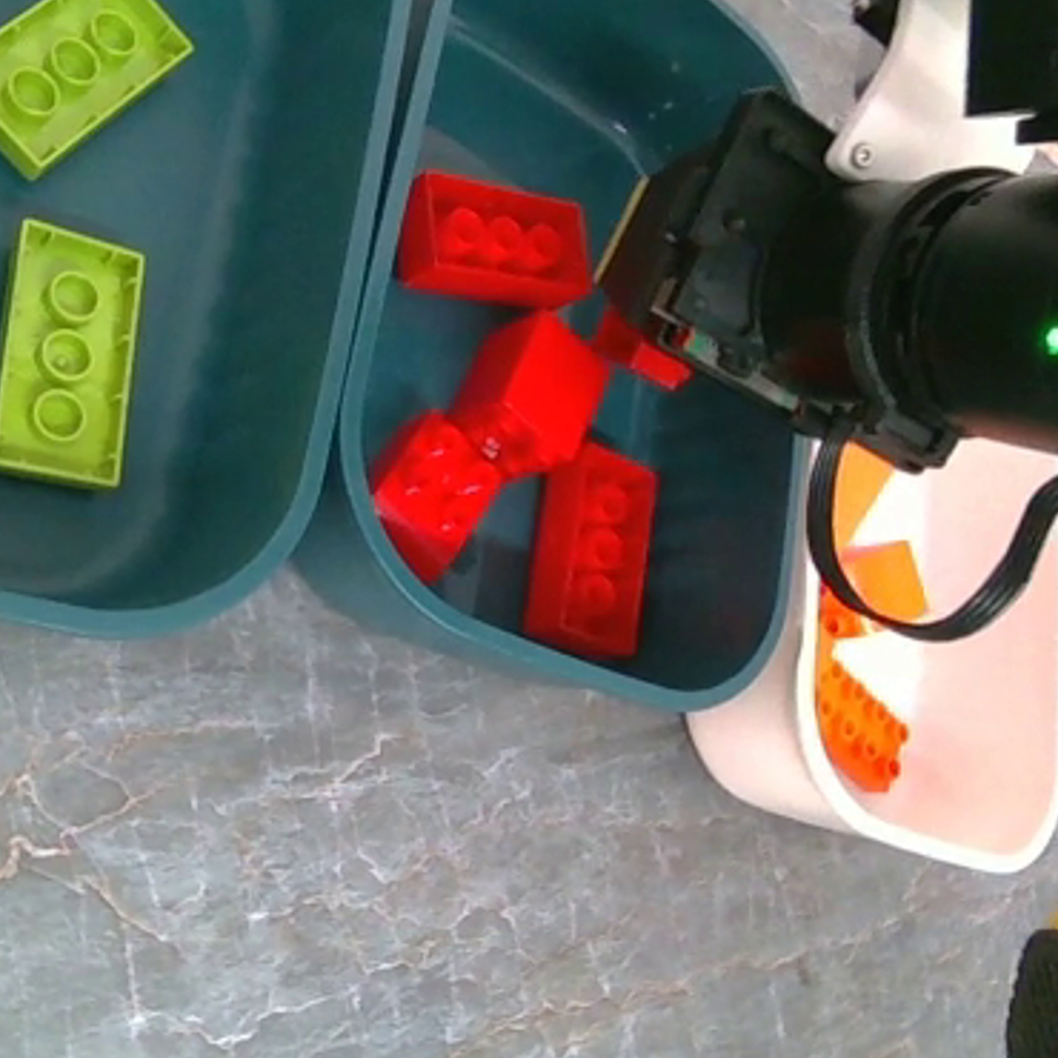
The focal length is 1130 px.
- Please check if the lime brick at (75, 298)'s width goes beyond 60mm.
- no
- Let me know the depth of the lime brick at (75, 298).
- 288mm
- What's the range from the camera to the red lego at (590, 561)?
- 363mm
